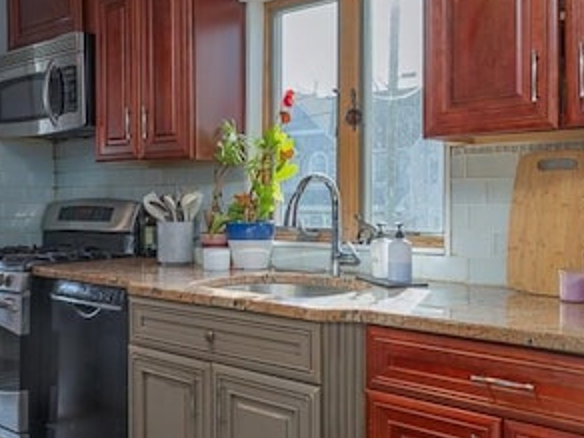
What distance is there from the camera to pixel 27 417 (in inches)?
108

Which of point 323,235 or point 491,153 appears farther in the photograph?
point 323,235

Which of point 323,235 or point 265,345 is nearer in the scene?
point 265,345

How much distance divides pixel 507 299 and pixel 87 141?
2.28 m

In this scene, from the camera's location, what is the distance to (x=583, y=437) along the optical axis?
1554 mm

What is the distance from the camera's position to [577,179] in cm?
213

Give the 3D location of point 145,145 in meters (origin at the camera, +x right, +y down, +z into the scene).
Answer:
(-0.61, -0.31, 2.90)

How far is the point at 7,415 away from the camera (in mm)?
2774

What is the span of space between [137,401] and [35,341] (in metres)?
0.66

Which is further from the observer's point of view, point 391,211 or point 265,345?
point 391,211

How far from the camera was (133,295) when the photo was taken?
7.70ft

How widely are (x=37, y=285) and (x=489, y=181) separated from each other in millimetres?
1717

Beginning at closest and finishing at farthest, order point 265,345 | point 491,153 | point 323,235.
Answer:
point 265,345 < point 491,153 < point 323,235

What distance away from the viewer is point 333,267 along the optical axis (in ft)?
8.38

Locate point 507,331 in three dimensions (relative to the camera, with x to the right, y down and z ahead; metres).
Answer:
(0.45, 0.24, 1.63)

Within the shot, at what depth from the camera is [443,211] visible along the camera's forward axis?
2492mm

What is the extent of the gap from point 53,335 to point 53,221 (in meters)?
1.02

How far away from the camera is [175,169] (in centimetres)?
321

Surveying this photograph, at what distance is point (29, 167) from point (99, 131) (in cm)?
77

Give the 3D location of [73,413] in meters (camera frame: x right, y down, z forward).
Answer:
(-0.84, 0.75, 2.65)

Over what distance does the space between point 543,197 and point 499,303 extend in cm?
38

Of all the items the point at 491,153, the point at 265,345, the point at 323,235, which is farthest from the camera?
the point at 323,235

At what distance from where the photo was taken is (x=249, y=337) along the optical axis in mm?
2026
